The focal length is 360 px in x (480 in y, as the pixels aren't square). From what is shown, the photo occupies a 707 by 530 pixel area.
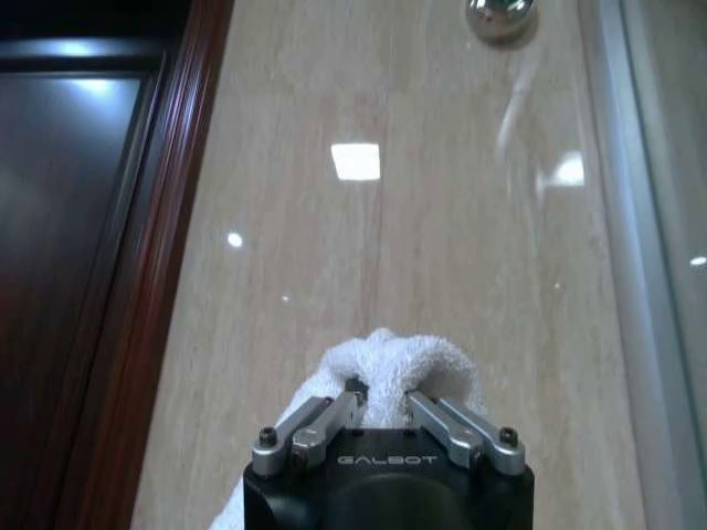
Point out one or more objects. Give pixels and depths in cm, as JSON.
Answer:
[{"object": "white cloth", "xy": [387, 371], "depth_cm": 17.6}]

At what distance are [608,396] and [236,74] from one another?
55.6cm

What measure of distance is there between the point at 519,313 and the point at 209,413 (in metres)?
0.354

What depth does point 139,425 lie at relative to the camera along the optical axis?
15.90 inches

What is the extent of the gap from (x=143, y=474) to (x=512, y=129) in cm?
52.8

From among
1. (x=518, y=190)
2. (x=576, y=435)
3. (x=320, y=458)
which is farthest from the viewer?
(x=518, y=190)

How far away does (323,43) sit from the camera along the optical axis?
51.5 centimetres

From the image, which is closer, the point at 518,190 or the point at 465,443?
the point at 465,443

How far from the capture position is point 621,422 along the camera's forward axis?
344 millimetres

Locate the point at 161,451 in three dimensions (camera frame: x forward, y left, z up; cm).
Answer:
(40.1, 21.7, -15.1)

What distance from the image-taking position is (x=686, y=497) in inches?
12.41

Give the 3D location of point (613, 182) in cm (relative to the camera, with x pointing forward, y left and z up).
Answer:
(40.4, -29.2, 7.6)

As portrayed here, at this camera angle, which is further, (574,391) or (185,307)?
(185,307)

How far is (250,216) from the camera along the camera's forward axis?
464 millimetres

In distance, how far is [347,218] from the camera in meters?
0.446

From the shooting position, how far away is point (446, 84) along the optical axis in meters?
0.474

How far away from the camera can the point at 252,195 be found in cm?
47.1

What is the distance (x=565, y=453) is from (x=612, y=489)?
0.044m
